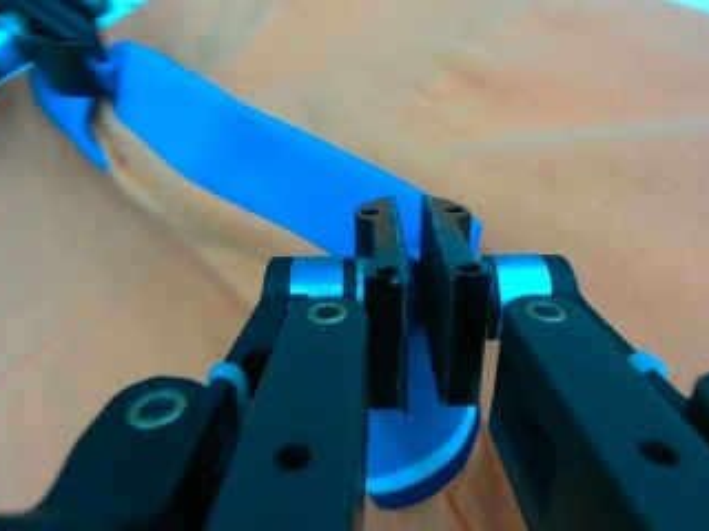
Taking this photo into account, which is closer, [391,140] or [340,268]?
[340,268]

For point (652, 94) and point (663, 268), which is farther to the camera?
point (652, 94)

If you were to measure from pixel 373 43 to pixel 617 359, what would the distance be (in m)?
0.198

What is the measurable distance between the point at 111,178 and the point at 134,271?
59mm

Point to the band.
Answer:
(233, 138)

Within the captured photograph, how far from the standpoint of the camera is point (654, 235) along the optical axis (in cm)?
13.7

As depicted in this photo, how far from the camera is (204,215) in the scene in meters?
0.190

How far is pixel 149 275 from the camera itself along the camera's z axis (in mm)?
189

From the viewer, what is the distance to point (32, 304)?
0.198 metres

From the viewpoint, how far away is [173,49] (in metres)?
0.266

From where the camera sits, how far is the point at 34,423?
16.8cm

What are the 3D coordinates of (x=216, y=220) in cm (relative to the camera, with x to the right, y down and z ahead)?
(-5.3, -1.8, 18.8)

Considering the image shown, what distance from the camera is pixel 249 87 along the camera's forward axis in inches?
8.99

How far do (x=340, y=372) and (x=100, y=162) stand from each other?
0.697ft

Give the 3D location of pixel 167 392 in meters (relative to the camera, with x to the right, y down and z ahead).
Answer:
(-0.024, 0.016, 0.062)

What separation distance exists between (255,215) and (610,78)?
140 mm

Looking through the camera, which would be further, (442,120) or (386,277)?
(442,120)

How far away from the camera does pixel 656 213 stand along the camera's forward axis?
0.460 feet
